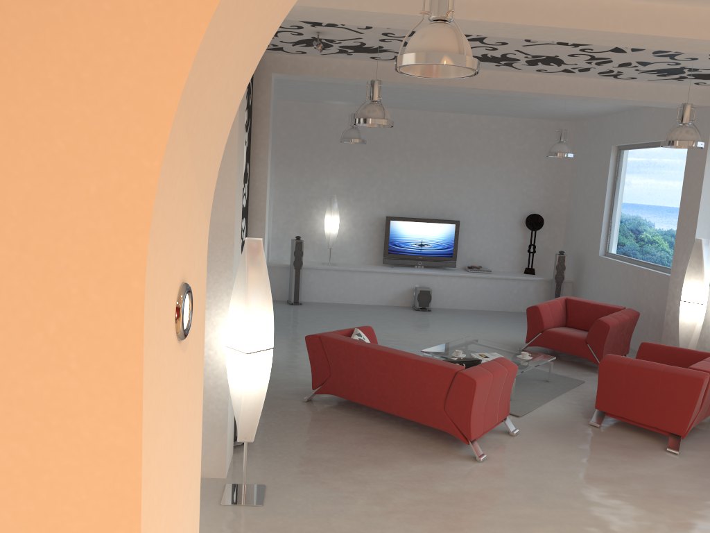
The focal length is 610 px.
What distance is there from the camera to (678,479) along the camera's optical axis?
491 cm

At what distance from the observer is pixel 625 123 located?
9552 millimetres

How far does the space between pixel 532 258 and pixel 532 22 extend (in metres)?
7.75

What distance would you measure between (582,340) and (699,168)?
8.11 ft

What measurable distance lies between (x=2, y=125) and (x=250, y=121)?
6119 mm

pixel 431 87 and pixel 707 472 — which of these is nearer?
pixel 707 472

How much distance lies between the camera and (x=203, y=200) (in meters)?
1.20

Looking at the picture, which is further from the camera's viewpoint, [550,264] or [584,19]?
[550,264]

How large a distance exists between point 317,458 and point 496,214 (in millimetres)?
7694

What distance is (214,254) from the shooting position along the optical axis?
13.9 feet

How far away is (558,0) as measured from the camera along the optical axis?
4127 mm

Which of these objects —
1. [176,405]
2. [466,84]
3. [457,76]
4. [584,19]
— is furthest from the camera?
[466,84]

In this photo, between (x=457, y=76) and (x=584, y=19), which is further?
(x=584, y=19)

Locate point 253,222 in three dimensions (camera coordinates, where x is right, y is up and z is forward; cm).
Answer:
(-115, 50, 699)

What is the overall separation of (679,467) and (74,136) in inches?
221

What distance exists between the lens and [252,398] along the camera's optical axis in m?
4.06

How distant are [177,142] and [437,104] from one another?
971 centimetres

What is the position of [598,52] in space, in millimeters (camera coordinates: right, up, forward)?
(2254, 1979, 5688)

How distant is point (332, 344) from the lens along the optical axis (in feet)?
18.6

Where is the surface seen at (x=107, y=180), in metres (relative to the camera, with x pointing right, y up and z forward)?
(-0.33, 0.11, 0.82)

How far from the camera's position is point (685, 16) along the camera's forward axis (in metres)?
4.20

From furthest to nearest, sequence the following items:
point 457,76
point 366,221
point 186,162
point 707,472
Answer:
point 366,221, point 707,472, point 457,76, point 186,162

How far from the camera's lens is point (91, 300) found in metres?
0.84
